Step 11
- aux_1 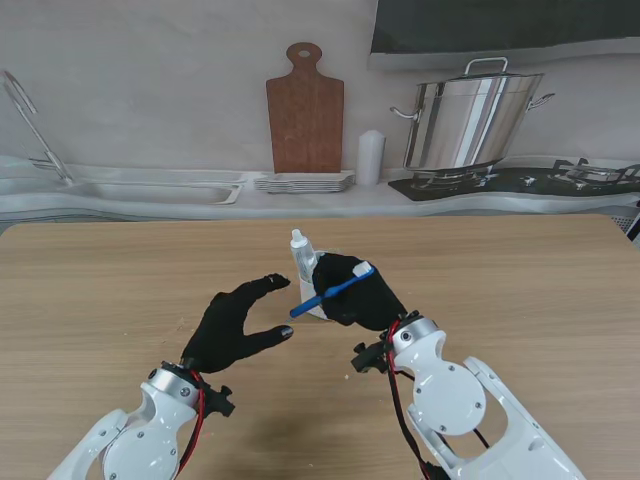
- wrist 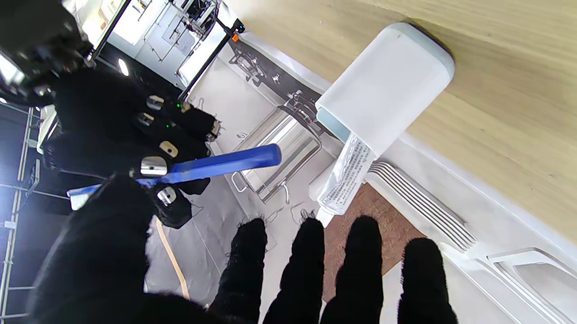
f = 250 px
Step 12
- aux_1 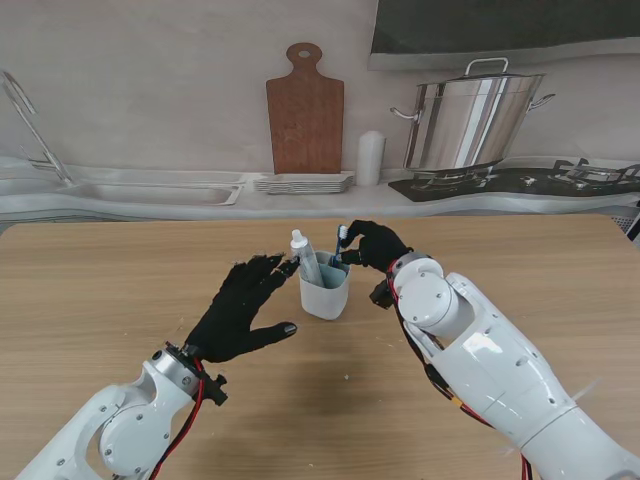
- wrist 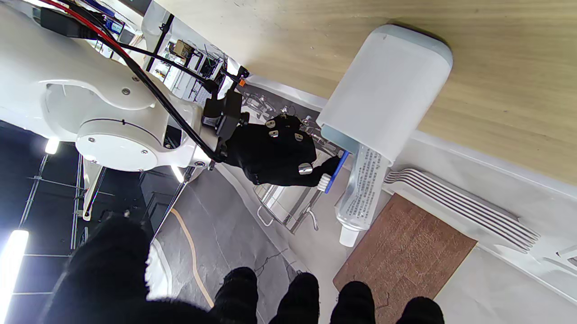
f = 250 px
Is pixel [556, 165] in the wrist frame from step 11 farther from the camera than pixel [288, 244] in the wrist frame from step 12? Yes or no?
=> no
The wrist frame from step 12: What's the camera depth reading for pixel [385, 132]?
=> 228 mm
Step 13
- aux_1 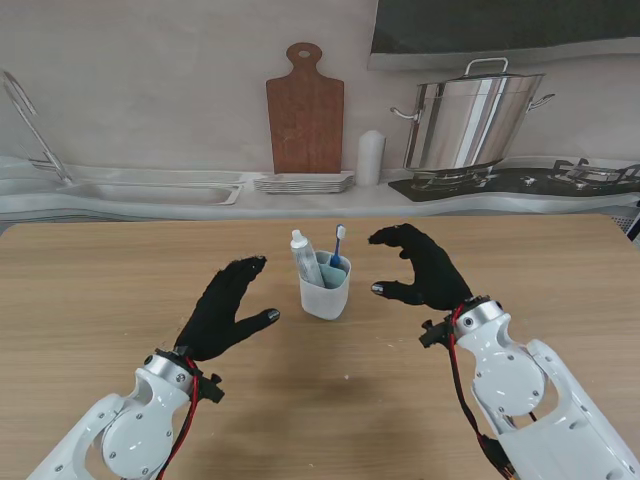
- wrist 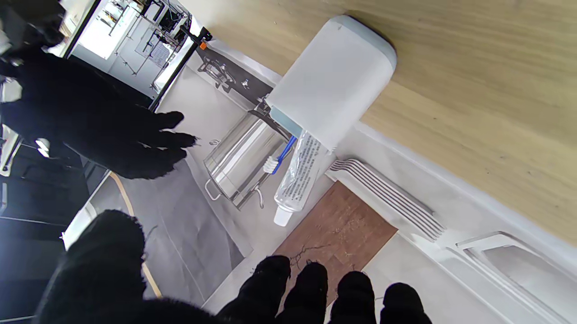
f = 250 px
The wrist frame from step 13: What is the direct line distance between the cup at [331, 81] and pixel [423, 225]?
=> 341 mm
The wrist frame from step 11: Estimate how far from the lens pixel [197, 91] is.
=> 1049 mm
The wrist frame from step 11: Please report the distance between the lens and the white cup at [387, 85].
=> 244 mm
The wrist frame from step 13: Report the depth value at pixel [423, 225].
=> 440 mm
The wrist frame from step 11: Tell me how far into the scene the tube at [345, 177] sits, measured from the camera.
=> 250 mm
